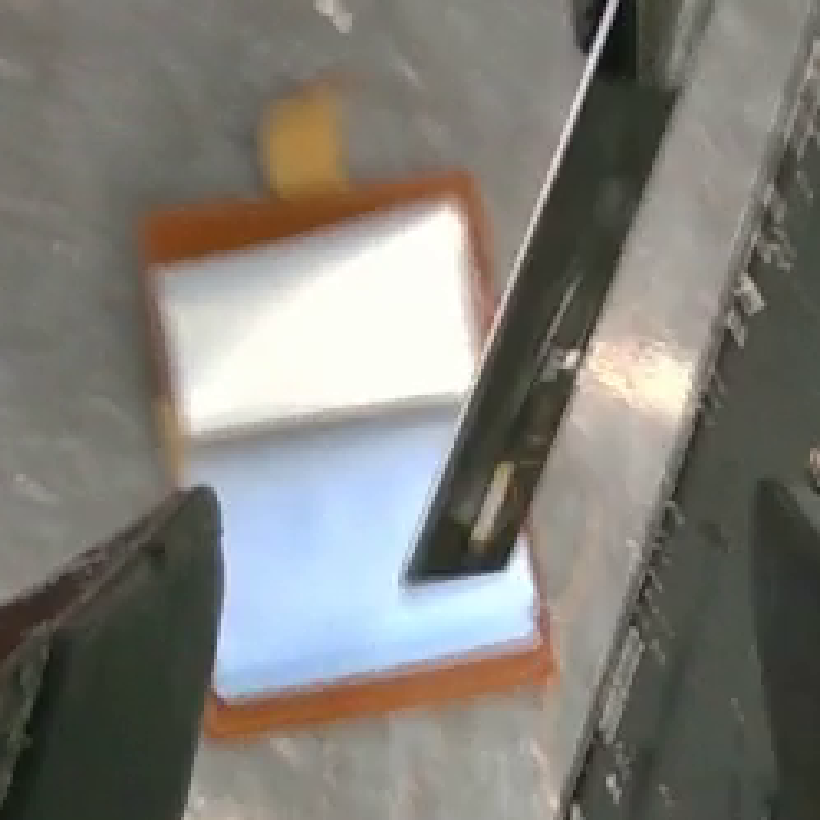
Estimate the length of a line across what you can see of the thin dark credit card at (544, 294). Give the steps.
Physical size ≈ 1.1 cm
Opposite edges: (511, 282), (597, 314)
Apparent size = √((597 - 511)² + (314 - 282)²) = 92 px
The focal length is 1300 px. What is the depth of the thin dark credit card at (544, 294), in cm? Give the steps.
Distance = focal length × physical size / apparent size = 1300 × 1.1 / 92 = 15.5 cm
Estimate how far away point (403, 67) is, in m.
0.414
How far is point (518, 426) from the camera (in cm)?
15.8
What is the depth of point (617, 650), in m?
0.393
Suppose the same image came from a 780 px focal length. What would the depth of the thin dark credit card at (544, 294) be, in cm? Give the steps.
Distance = focal length × physical size / apparent size = 780 × 1.1 / 92 = 9.3 cm
